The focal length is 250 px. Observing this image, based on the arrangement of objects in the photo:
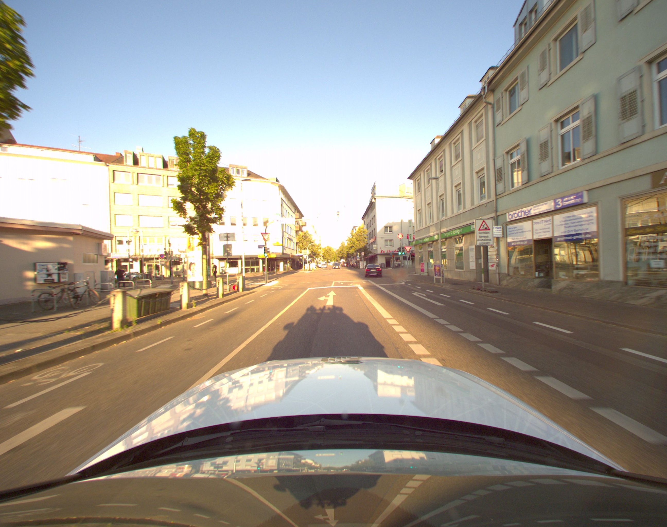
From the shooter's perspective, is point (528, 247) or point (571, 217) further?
point (528, 247)

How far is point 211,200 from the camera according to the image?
38.7 feet

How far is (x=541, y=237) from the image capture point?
11242 mm

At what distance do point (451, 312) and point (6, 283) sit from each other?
768 inches

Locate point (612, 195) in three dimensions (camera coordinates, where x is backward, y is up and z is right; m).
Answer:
(-8.18, 2.15, 9.01)

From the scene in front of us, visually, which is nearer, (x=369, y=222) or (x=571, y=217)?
(x=571, y=217)

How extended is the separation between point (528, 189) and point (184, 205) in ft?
56.3

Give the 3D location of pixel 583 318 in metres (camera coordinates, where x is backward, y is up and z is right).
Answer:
(-6.40, -1.44, 6.29)

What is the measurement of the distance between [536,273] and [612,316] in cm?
586

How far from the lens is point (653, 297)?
281 inches

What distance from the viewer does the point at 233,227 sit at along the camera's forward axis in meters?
42.4

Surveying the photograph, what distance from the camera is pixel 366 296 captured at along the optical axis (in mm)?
11171

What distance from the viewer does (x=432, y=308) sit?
27.1ft

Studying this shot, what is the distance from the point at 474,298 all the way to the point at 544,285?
4048mm

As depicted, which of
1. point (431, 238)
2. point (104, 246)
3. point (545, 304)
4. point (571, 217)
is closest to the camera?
point (545, 304)

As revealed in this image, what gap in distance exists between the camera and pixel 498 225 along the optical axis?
1351 cm

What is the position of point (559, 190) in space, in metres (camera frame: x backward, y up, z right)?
(-10.09, 2.87, 8.95)

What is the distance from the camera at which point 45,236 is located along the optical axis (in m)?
13.0

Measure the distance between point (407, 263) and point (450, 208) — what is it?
34019 millimetres

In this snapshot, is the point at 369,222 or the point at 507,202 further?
the point at 369,222

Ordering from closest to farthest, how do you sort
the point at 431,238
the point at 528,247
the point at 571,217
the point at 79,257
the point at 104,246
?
the point at 571,217 < the point at 528,247 < the point at 79,257 < the point at 104,246 < the point at 431,238

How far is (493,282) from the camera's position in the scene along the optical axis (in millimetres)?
14525

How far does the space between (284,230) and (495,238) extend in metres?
41.3
